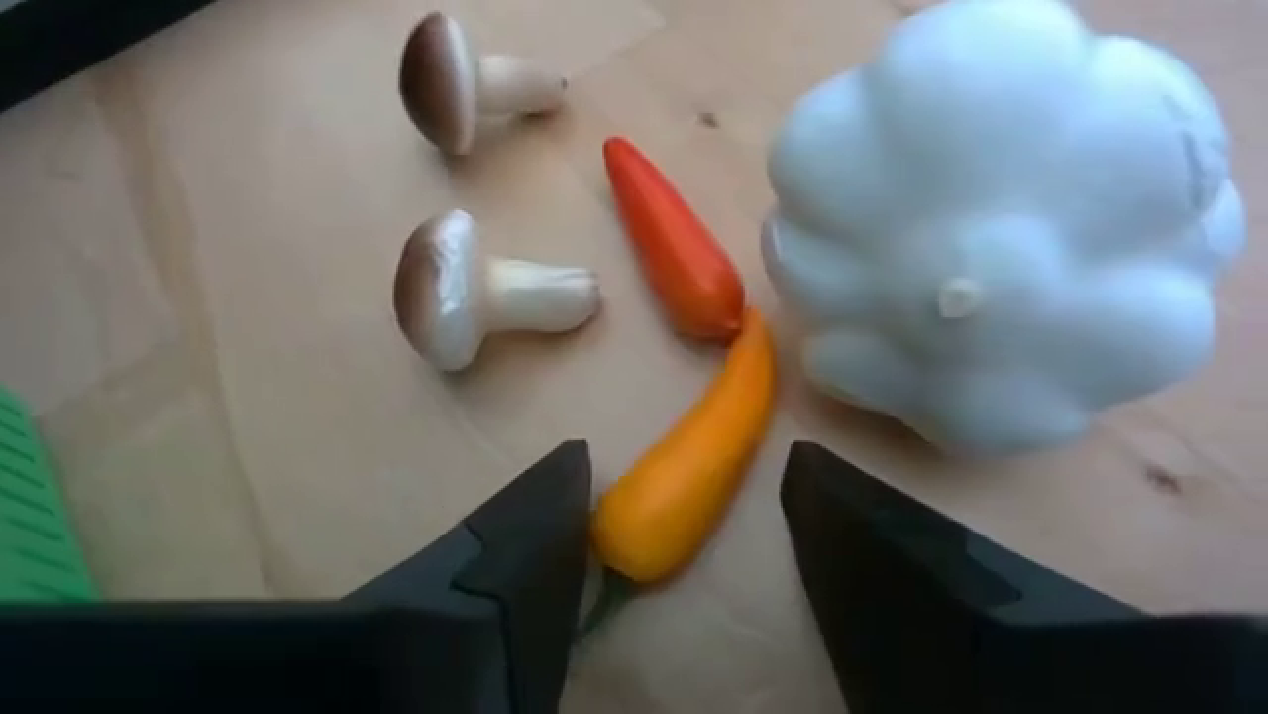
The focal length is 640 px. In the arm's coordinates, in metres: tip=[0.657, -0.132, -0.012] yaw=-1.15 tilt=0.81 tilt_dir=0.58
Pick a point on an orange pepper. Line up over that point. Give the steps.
Orange pepper: at (690, 461)
Going straight down, the gripper lands at: (698, 469)
Gap right in the picture ≈ 0.001 m
Gap up in the picture ≈ -0.005 m
Picture right, in the arm's axes = (cos(yaw), sin(yaw)) = (cos(-1.15), sin(-1.15)) = (0.408, -0.913)
Picture up, in the arm's axes = (-sin(yaw), cos(yaw)) = (0.913, 0.408)
Move = gap right * picture right + gap up * picture up = 0.001 * (0.408, -0.913) + (-0.005) * (0.913, 0.408) = (-0.004, -0.003) m
Goal = tip + move = (0.657, -0.132) + (-0.004, -0.003) = (0.653, -0.135) m
Length of the move = sqrt((-0.004)^2 + (-0.003)^2) = 0.005 m
Lined up already (within 0.02 m)? 0.005 < 0.02, so yes
